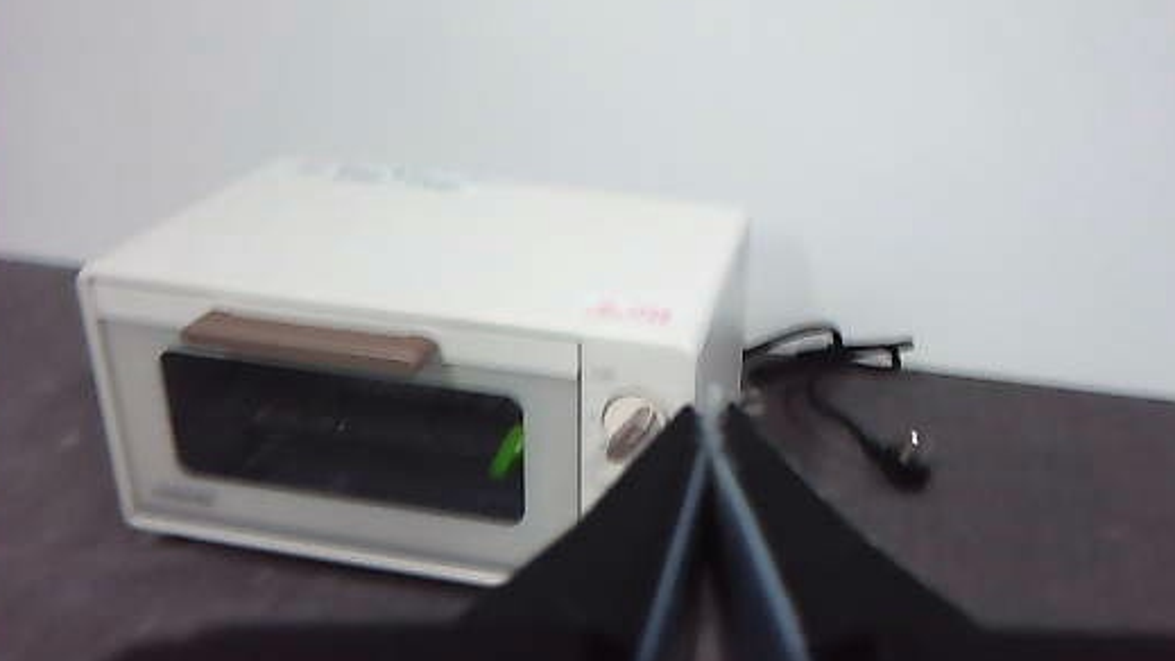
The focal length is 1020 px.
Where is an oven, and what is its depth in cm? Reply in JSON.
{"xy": [424, 272], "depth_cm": 60.4}
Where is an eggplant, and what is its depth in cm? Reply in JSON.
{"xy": [508, 453], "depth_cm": 58.6}
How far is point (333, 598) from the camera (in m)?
0.641
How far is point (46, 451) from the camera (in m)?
0.763
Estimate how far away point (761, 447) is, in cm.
11.6
